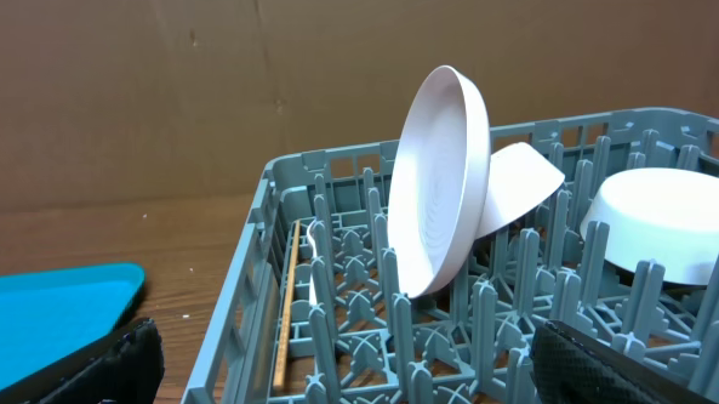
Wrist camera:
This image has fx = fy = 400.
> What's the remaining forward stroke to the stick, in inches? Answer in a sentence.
Looking down the gripper's axis, the fingertips are behind the stick by 4.7 inches.
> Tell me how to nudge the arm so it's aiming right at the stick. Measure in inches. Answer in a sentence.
To line the gripper up with the stick, it should move 1.9 inches left and 6.1 inches down.
